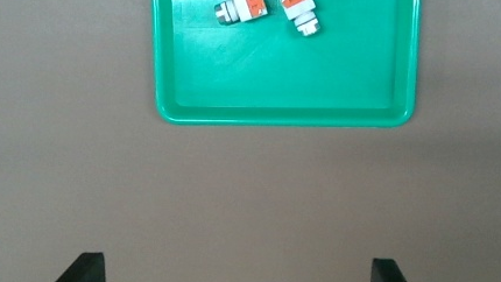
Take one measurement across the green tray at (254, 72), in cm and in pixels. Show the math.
Actual size ≈ 33.5 cm
Edge pixels: (154, 24), (417, 24)
Size in the image = 417 - 154 = 263 px
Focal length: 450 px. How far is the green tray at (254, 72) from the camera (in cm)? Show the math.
Distance from the camera = focal length × actual size / size in the image = 450 × 33.5 / 263 = 57.3 cm
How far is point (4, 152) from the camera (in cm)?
64.5
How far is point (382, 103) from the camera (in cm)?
60.6
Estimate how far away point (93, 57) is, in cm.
61.2
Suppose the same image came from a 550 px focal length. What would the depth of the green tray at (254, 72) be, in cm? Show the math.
Distance from the camera = focal length × actual size / size in the image = 550 × 33.5 / 263 = 70.1 cm
